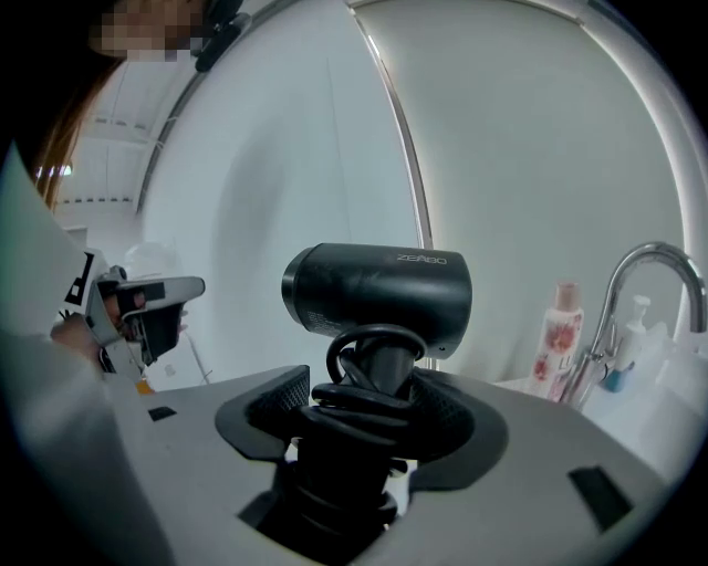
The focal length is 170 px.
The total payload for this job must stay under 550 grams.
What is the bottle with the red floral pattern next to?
A curved metal faucet
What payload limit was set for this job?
550 grams
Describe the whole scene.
A black cylindrical device with a coiled black cable sits on a grey mount in the middle of a round fisheye view. Behind it are pale panels with a shiny metal strip, and to the right are a curved chrome faucet and some bottles. On the left, a hand is near a grey and black device.
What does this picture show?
A fisheye view of a black cylindrical device on a grey mount, with pale panels behind it and a faucet and bottles to the right.
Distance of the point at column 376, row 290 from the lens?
approx. 4.1in
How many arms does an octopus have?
Eight
